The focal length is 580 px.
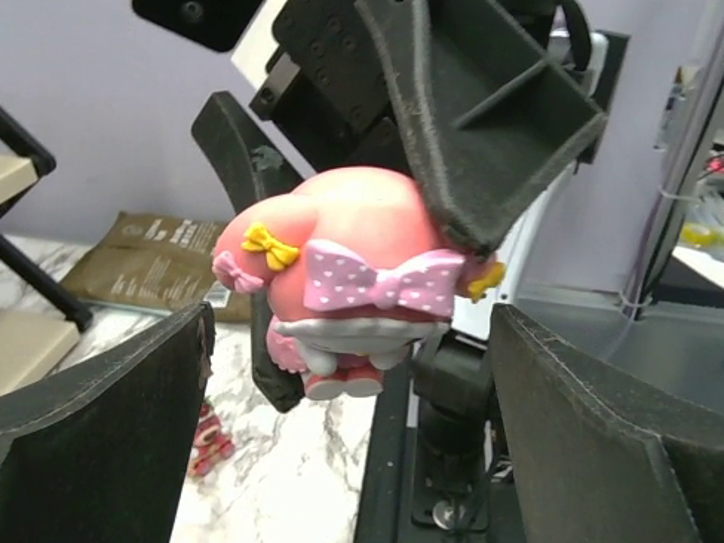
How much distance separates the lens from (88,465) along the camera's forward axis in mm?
88

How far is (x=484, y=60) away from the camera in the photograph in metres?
0.16

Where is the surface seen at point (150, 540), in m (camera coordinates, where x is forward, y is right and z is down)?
(0.112, -0.040, 0.051)

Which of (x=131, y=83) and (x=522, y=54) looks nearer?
(x=522, y=54)

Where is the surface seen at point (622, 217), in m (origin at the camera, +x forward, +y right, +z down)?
(0.768, 0.350, -0.073)

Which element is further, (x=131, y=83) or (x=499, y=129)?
(x=131, y=83)

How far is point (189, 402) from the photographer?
0.13 m

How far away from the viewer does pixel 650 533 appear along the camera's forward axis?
6.3 centimetres

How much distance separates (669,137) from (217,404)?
0.61m

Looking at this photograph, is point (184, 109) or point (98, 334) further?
point (184, 109)

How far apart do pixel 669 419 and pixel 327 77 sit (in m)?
0.16

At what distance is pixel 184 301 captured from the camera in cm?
74.2

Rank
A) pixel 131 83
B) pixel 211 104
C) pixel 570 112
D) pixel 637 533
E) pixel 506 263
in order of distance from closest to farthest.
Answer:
pixel 637 533 < pixel 570 112 < pixel 211 104 < pixel 506 263 < pixel 131 83

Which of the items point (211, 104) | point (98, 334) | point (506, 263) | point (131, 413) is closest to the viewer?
point (131, 413)

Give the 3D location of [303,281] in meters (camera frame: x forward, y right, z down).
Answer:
(0.111, -0.011, 0.002)

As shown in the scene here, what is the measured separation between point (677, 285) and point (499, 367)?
797mm

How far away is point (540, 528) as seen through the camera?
0.11m

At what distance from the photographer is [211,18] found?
0.707 feet

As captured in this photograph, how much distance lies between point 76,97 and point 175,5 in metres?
0.67

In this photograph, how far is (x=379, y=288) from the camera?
106mm

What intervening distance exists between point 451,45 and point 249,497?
484mm

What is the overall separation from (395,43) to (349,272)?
69 millimetres

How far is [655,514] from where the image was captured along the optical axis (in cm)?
6.2
